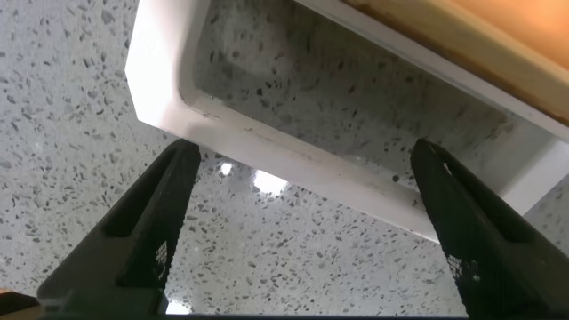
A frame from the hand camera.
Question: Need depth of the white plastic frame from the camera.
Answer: 0.084 metres

